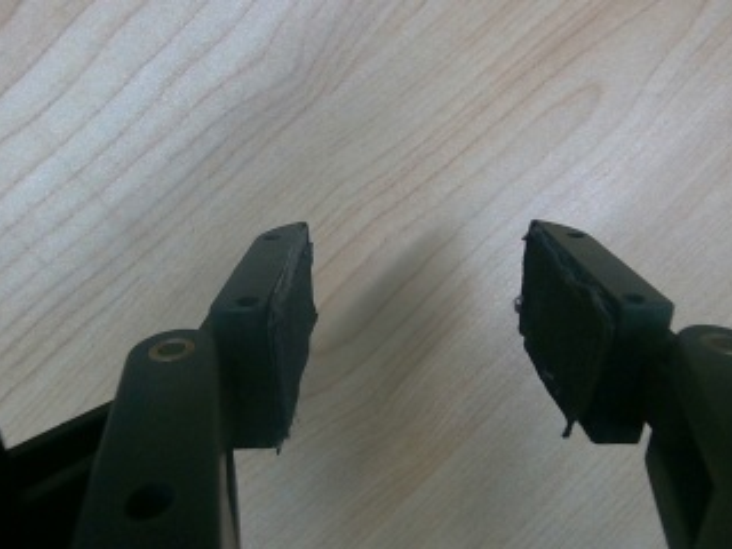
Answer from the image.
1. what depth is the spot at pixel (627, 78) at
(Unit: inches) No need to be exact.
Roughly 5 in.
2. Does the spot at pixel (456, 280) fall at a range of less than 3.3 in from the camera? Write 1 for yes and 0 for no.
0
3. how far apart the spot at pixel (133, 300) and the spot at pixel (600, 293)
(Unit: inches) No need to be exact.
Approximately 4 in.
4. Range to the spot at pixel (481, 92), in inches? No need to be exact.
Roughly 5 in from the viewpoint.
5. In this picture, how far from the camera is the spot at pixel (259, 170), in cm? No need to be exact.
I'd say 13 cm.
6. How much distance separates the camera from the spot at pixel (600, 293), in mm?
The spot at pixel (600, 293) sits about 78 mm away.
